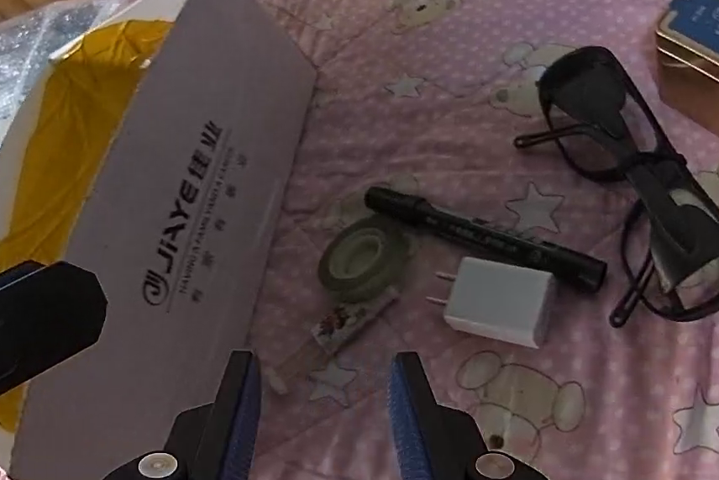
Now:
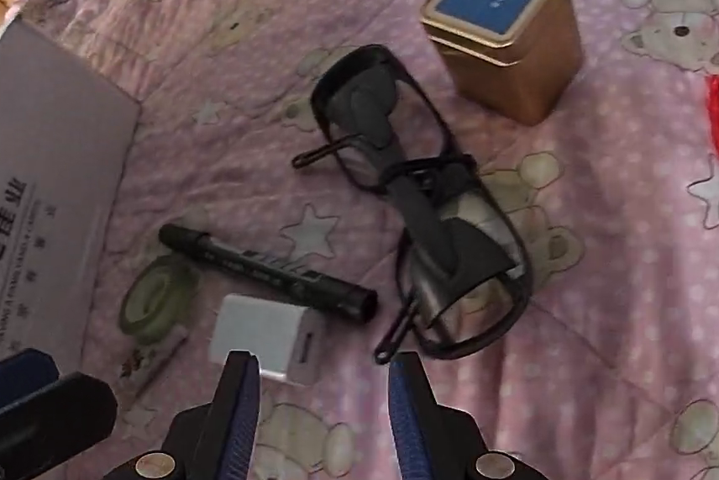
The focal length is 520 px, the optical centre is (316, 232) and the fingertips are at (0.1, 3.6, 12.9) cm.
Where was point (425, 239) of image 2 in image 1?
[666, 220]
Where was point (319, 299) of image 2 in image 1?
[558, 267]
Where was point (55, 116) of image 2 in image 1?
[249, 67]
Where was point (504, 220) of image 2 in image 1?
[717, 212]
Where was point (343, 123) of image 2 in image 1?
[575, 112]
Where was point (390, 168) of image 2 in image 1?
[629, 157]
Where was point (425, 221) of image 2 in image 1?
[665, 205]
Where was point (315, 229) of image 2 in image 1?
[540, 205]
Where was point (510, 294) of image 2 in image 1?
out of view
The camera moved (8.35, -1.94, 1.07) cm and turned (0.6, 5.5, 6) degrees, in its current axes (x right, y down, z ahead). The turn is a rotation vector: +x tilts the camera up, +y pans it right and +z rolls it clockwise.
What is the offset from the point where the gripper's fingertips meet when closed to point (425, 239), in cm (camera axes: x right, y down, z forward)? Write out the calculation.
Same point in image 1: (666, 220)
Lens distortion: too large to triangulate
Depth ≈ 17.3 cm
Right of the camera = (x - centre x) · depth / focal length = (425 - 316) · 17.3 / 520 = 3.6 cm
Down from the camera = (y - centre y) · depth / focal length = (239 - 232) · 17.3 / 520 = 0.2 cm
From the fingertips = (right, down, depth) - fingertips = (3.6, 0.2, 17.3) - (0.1, 3.6, 12.9) = (3.5, -3.4, 4.4) cm
Is that point where the fingertips would close? no
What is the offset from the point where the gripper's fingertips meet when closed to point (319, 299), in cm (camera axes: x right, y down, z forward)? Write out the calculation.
Same point in image 1: (558, 267)
Lens distortion: too large to triangulate
Depth ≈ 20.5 cm
Right of the camera = (x - centre x) · depth / focal length = (319 - 316) · 20.5 / 520 = 0.1 cm
Down from the camera = (y - centre y) · depth / focal length = (299 - 232) · 20.5 / 520 = 2.6 cm
From the fingertips = (right, down, depth) - fingertips = (0.1, 2.6, 20.5) - (0.1, 3.6, 12.9) = (0.0, -1.0, 7.6) cm
Is that point where the fingertips would close? no
